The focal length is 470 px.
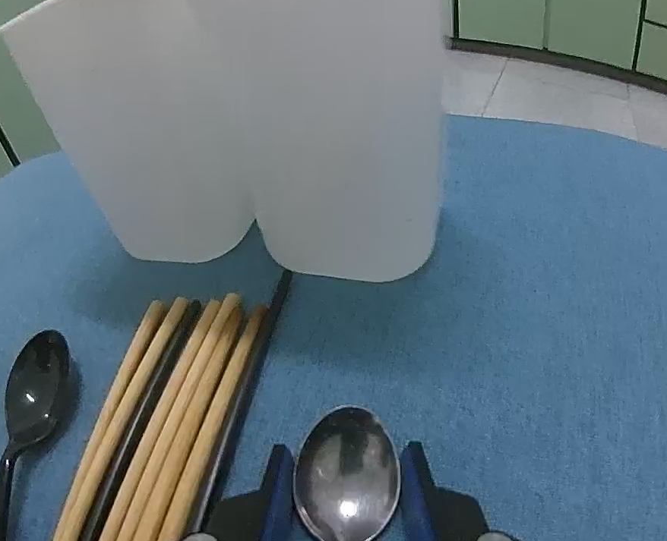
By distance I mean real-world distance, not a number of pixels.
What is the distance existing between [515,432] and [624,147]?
19.7 centimetres

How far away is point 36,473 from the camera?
0.441 ft

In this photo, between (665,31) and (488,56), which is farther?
(488,56)

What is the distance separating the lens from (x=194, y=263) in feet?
0.647

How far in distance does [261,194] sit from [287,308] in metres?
0.043

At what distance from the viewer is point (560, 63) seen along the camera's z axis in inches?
62.21

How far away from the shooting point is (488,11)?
1573mm

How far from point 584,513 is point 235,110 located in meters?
0.160

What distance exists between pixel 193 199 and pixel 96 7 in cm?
8.4

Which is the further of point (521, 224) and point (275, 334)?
point (521, 224)

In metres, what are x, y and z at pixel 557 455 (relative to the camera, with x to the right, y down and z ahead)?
(0.066, 0.052, 0.117)

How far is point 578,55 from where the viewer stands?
1519 mm

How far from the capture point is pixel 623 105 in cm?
133.0

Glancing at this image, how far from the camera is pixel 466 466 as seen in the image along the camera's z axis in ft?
0.393

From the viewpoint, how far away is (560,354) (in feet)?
0.462

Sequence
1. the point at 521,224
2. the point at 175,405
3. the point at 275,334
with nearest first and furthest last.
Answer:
the point at 175,405
the point at 275,334
the point at 521,224

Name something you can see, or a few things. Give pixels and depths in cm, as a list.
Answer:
- white two-compartment holder (270, 101): 13.0 cm
- silver spoon (346, 480): 11.0 cm
- blue mat (611, 344): 14.1 cm
- black spoon (38, 382): 13.8 cm

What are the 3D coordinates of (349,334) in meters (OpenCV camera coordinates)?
(0.005, 0.022, 0.158)
